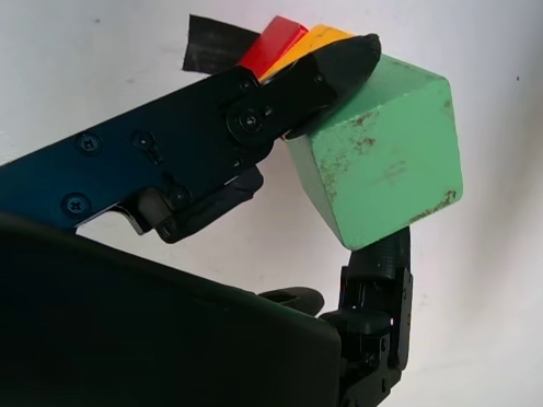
- Which is more close to camera, pixel (476, 219) or pixel (266, 32)? Reply in plain English.
- Between pixel (476, 219) and pixel (266, 32), the one that comes first in depth is pixel (266, 32).
- Pixel (391, 403) nearer to the lens than pixel (249, 242)?
- No.
- What is the distance between the camera and pixel (52, 132)? Reply in plain English.
- The camera is separated from pixel (52, 132) by 24.8 centimeters.
- How big is the depth gap between pixel (445, 262) and pixel (52, 182)? Reply in plain English.
- The additional distance from the camera to pixel (445, 262), beyond pixel (52, 182), is 30.4 centimeters.
- how far away is pixel (52, 132) from pixel (249, 242)
Reply in plain English.
- The vector from pixel (249, 242) to pixel (52, 132) has a length of 14.2 centimeters.
- Taking depth into account, what's the distance between pixel (52, 182) and pixel (266, 32)? Reply in plain English.
- The segment joining pixel (52, 182) and pixel (266, 32) has a length of 19.3 centimeters.
- Determine the distance from pixel (391, 403) to pixel (476, 219). Reply in plain English.
- Pixel (476, 219) lies at a distance from pixel (391, 403) of about 23.9 centimeters.
